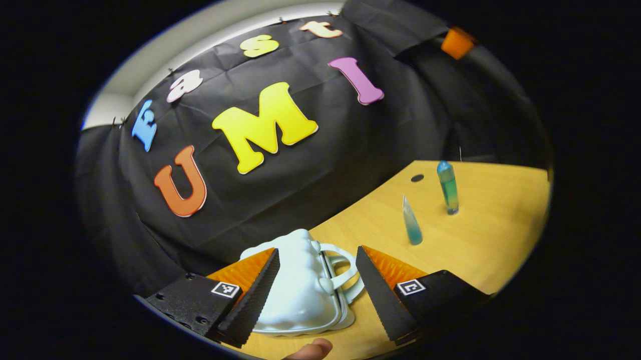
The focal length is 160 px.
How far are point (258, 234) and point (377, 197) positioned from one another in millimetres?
489

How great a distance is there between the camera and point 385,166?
2.023 feet

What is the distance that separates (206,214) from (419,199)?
79.2 centimetres

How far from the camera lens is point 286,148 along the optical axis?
55.1cm

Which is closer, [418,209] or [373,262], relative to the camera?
[373,262]

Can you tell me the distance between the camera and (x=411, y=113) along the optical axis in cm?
57.9

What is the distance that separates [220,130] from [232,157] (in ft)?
0.466

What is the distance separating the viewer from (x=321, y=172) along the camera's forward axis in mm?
573

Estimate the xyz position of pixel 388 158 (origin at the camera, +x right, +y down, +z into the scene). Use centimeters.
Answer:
(28.9, -11.5, 61.4)

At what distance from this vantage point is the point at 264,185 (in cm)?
55.7

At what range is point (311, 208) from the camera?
0.591 metres

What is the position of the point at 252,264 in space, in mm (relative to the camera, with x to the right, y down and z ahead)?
(-53, 73, 104)

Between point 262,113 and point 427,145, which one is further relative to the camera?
point 427,145

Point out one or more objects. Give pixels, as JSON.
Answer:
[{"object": "closed pale mint suitcase", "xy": [300, 290]}, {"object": "wooden table", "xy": [495, 239]}]

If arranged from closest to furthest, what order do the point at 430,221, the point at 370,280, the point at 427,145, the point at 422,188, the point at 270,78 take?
the point at 370,280 < the point at 430,221 < the point at 422,188 < the point at 270,78 < the point at 427,145

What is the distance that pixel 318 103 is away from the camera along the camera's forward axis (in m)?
0.542

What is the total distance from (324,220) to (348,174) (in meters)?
0.222

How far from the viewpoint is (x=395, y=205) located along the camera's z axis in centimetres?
45.5
